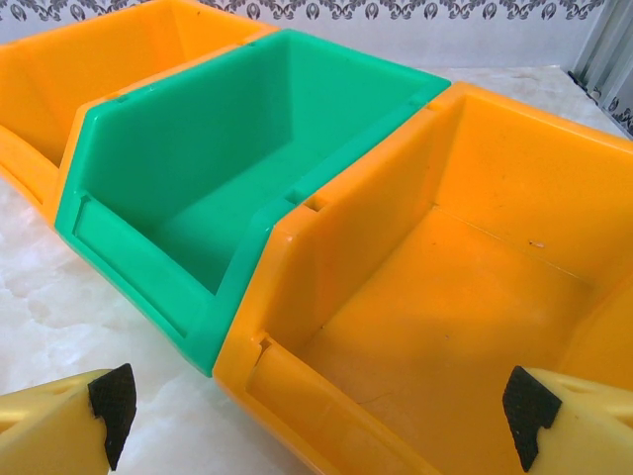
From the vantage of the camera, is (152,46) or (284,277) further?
(152,46)

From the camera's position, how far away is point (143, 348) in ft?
0.613

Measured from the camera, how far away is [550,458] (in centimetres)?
7.7

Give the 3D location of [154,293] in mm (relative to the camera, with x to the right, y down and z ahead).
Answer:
(-68, 22, 163)

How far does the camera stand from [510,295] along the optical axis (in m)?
0.205

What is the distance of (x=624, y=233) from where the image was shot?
0.184 meters

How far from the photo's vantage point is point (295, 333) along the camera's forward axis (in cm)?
16.6

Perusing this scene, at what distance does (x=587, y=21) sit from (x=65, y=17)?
0.527 metres

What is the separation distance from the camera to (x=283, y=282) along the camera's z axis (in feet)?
0.433

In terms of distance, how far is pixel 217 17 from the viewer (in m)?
0.276

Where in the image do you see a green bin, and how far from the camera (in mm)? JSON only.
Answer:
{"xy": [198, 178], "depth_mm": 242}

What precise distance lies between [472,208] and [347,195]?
12.1 cm

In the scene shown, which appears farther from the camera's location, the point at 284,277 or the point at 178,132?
the point at 178,132

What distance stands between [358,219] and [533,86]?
31.7cm

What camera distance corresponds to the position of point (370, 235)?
0.180 meters

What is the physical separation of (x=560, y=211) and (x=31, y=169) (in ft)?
0.937

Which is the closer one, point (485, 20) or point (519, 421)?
point (519, 421)

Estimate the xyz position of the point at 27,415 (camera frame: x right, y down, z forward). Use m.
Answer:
(-0.052, 0.031, 0.069)
